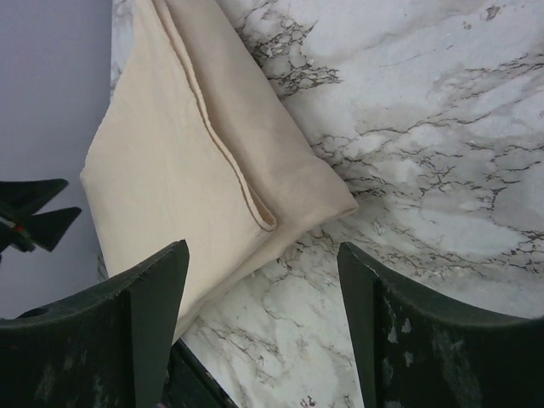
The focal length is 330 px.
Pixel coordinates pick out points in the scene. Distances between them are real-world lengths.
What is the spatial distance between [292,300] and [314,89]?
191 mm

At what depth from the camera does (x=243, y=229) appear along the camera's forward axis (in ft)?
0.74

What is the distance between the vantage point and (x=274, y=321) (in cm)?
33.6

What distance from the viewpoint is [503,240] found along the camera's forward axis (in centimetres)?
18.6

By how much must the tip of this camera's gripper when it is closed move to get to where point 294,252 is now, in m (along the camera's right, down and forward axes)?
(0.024, 0.023, 0.160)

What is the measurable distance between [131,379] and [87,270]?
80.6 centimetres

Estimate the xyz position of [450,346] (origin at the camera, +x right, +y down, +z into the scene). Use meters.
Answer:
(0.028, 0.022, 0.053)

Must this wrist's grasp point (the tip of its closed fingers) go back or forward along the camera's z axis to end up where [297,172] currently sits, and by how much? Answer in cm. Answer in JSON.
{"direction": "forward", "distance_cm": 7.4}

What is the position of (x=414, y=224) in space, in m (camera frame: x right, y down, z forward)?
(0.094, 0.012, 0.224)

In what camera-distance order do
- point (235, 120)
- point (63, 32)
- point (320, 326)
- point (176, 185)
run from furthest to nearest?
point (63, 32) > point (176, 185) > point (320, 326) > point (235, 120)

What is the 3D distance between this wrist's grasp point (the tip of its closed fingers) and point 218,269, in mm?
120

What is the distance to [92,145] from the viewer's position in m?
0.47

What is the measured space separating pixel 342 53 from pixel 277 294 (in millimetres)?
225

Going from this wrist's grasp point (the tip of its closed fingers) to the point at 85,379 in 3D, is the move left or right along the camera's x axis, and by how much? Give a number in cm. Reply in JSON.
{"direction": "left", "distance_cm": 3.4}

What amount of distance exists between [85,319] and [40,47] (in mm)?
725

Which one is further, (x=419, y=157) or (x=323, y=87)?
(x=323, y=87)

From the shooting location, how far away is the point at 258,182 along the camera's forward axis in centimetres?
22.5

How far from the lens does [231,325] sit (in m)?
0.40

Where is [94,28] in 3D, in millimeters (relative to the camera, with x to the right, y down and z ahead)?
(-352, -348, 643)

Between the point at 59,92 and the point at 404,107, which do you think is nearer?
the point at 404,107

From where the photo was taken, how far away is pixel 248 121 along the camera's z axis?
239 millimetres

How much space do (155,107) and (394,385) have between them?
1.114 ft

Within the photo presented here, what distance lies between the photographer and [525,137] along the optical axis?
0.17 metres

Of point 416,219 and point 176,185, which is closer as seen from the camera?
point 416,219

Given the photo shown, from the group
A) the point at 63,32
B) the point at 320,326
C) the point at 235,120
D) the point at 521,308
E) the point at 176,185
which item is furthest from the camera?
the point at 63,32

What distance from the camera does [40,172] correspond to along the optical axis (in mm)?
650

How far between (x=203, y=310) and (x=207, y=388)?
0.11 meters
